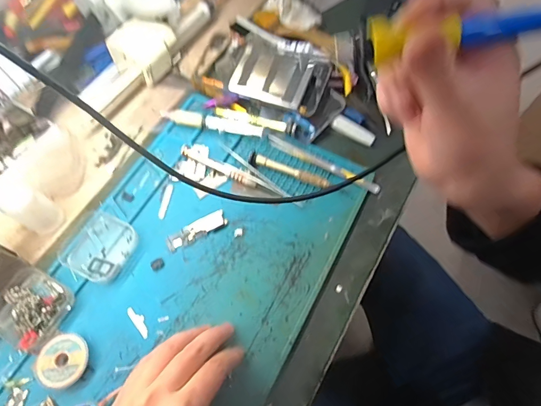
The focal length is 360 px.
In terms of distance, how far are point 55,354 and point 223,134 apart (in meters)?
0.28

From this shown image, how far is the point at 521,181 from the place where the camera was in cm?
23.0

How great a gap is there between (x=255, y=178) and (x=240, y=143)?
0.05 m

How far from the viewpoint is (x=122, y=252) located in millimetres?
365

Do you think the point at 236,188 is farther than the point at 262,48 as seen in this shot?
No

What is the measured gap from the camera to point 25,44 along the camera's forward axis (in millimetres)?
469

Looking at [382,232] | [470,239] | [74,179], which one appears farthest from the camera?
[74,179]

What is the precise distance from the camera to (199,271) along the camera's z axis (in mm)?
359

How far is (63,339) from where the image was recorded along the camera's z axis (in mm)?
324

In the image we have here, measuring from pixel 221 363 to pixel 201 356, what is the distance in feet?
0.06

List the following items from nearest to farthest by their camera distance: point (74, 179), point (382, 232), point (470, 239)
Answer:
1. point (470, 239)
2. point (382, 232)
3. point (74, 179)

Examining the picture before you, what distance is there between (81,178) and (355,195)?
12.30 inches

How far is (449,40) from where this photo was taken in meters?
0.18

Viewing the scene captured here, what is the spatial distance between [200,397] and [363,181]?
26.1 cm

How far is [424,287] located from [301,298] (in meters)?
0.32

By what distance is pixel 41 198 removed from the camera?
1.239 feet

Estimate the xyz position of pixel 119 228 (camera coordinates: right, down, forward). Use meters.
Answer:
(-0.160, 0.027, 0.376)

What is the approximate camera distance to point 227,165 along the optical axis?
15.82 inches

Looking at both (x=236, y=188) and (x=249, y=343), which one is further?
(x=236, y=188)

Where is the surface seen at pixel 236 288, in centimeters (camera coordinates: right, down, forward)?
(-3.3, 8.4, 35.0)

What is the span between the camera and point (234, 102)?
0.44m

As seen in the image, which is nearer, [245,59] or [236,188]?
[236,188]

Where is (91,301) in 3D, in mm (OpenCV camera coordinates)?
(-174, 96, 347)
